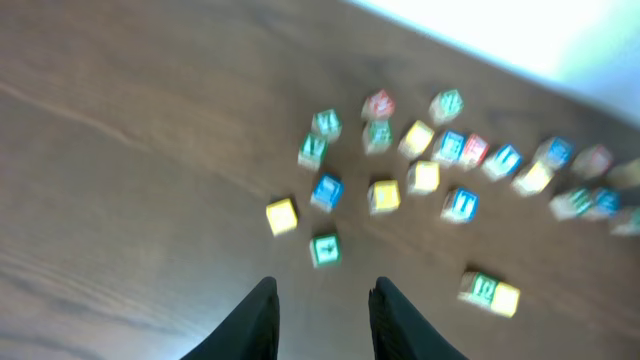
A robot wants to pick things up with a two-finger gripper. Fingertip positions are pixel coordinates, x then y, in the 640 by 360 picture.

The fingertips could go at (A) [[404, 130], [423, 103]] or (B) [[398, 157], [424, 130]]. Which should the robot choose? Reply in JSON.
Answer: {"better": "B", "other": "finger_hits_object"}

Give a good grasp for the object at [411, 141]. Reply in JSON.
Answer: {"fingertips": [[397, 132], [427, 154]]}

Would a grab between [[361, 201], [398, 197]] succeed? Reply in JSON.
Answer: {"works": true}

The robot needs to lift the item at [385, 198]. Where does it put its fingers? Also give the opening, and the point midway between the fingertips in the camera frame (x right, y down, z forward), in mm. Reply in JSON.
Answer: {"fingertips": [[354, 195], [404, 205]], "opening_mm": 69, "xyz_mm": [76, 27, 432]}

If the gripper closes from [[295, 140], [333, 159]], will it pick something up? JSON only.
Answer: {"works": true}

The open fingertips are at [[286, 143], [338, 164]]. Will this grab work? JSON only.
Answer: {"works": true}

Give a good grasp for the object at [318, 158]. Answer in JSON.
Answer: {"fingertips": [[294, 146], [330, 161]]}

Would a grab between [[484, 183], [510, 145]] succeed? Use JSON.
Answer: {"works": true}

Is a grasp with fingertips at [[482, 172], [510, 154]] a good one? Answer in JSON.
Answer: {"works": true}

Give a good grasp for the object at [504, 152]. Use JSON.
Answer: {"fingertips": [[485, 151], [507, 177]]}

